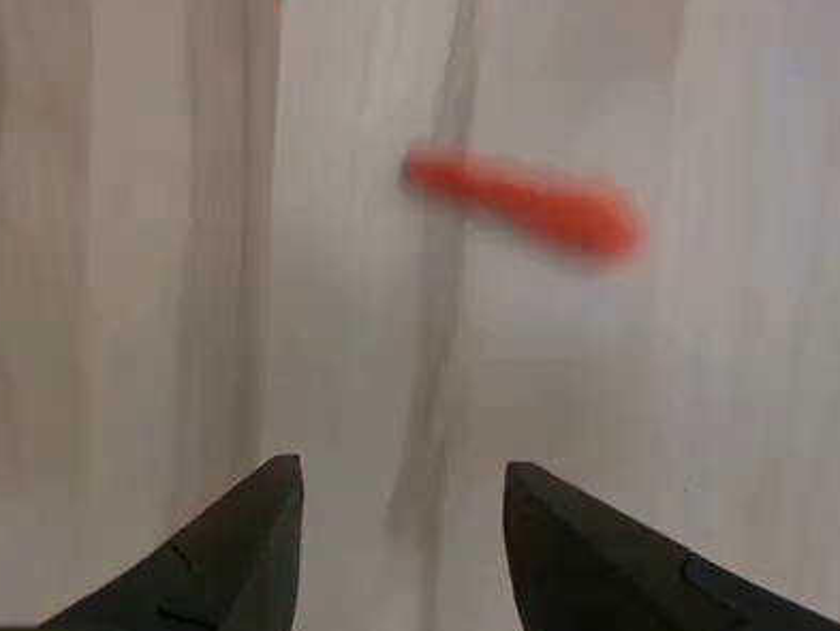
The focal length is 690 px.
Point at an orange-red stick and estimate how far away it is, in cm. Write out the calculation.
Location: (578, 212)
Edge pixels: (406, 168), (642, 230)
Span in pixels = √((642 − 406)² + (230 − 168)²) = 244 px
True span ≈ 5.7 cm
Distance = focal length × true span / span in pixels = 690 × 5.7 / 244 = 16.1 cm
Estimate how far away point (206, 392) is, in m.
0.174
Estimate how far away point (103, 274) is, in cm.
17.3
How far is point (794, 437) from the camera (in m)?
0.164
